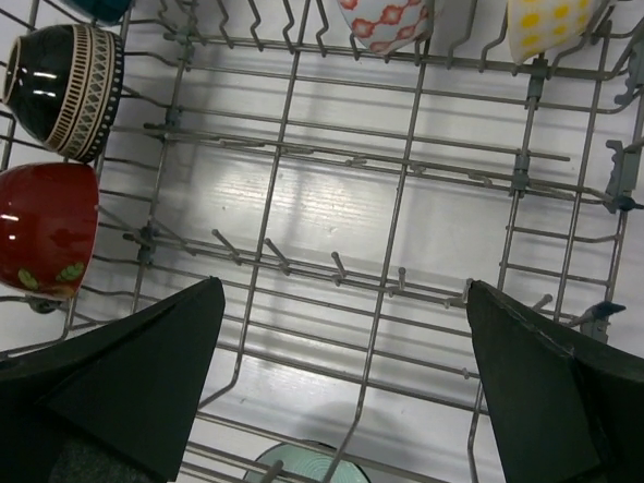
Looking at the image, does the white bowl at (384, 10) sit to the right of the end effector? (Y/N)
Y
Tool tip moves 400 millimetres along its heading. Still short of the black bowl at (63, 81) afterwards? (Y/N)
N
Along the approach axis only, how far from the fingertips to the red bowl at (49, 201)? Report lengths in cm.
13.9 centimetres
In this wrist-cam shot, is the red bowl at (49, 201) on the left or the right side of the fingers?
left
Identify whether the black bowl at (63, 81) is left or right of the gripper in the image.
left
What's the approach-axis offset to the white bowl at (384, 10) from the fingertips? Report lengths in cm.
21.5 centimetres
